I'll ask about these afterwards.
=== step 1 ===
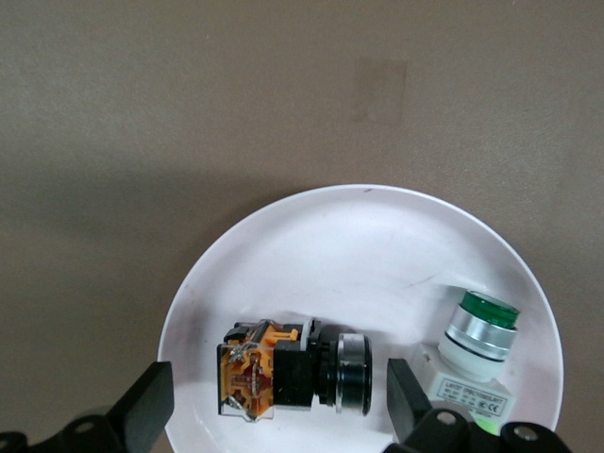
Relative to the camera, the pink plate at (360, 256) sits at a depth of 177 millimetres.
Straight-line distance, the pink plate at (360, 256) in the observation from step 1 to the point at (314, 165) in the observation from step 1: 49 millimetres.
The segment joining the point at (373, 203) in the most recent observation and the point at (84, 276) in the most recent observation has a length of 147 millimetres.
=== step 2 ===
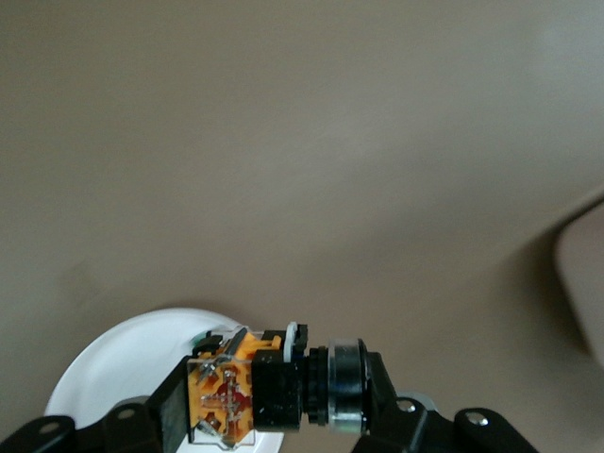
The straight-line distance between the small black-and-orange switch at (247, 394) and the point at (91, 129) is 277 millimetres.
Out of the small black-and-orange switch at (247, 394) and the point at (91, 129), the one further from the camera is the point at (91, 129).
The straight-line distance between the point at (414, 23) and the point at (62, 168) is 375 millimetres.
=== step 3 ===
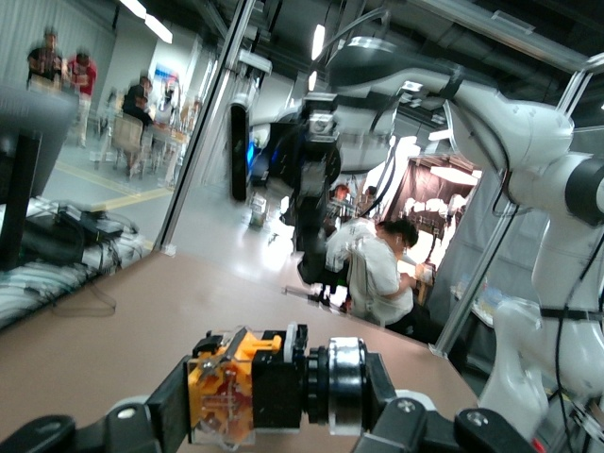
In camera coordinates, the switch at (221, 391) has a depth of 131 millimetres.
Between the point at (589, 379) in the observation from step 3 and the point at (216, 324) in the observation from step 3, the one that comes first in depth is the point at (589, 379) in the observation from step 3.
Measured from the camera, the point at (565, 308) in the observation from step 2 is 429 millimetres away.
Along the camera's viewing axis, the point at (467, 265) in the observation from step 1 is 174 millimetres out.
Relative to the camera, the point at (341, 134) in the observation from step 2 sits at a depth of 365 millimetres.
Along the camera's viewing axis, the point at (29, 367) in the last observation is 636 millimetres out.
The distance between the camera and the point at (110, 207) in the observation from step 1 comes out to 177 millimetres.
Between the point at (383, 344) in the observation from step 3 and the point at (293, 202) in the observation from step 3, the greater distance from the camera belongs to the point at (383, 344) in the observation from step 3.
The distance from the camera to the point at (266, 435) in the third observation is 646 millimetres.
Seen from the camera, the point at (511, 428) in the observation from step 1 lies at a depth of 99 millimetres.
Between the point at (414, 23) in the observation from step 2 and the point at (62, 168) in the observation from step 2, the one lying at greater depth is the point at (414, 23) in the observation from step 2.
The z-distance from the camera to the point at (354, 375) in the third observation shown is 134 millimetres.
